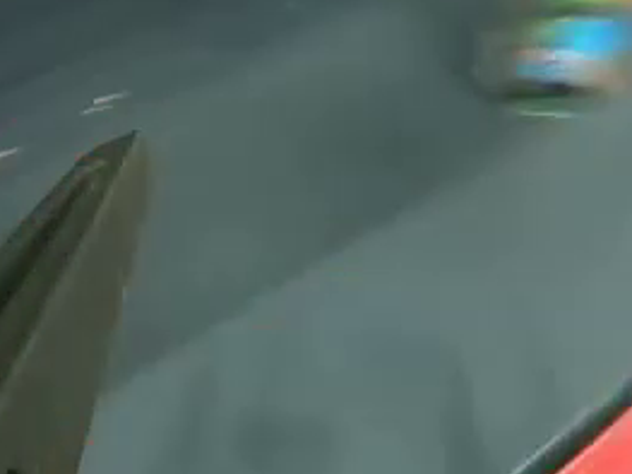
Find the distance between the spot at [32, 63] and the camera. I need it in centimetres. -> 40.1 centimetres.
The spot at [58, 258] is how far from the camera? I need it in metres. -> 0.102 metres.
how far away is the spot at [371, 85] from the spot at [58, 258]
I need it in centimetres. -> 36.5 centimetres.
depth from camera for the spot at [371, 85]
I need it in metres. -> 0.450 metres.
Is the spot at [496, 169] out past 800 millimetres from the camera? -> No.
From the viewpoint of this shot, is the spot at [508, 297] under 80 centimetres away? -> Yes.
